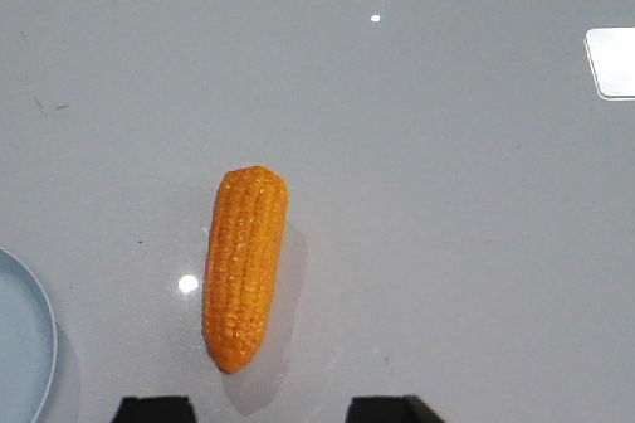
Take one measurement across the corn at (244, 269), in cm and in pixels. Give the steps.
Real span ≈ 4.2 cm
Edges: (206, 264), (276, 274)
Span in pixels = √((276 - 206)² + (274 - 264)²) = 71 px
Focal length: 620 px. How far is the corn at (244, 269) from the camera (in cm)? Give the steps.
Depth = focal length × real span / span in pixels = 620 × 4.2 / 71 = 36.7 cm
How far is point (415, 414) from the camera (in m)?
0.107
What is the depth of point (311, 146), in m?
0.456
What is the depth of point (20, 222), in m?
0.449
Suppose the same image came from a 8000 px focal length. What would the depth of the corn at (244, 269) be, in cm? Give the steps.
Depth = focal length × real span / span in pixels = 8000 × 4.2 / 71 = 473.2 cm
